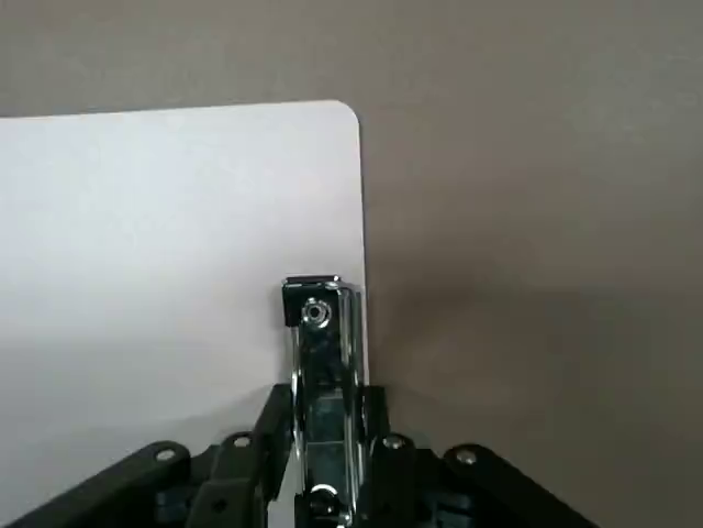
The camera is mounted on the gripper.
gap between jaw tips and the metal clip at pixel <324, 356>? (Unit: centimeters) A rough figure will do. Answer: Approx. 3 cm
